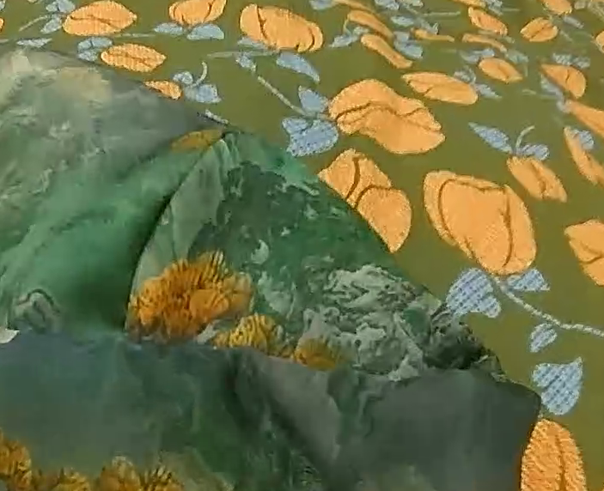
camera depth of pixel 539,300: 174 millimeters
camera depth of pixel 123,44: 253 millimeters
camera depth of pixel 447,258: 179 millimeters
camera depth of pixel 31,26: 267 millimeters
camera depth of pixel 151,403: 106 millimeters
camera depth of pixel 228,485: 102 millimeters
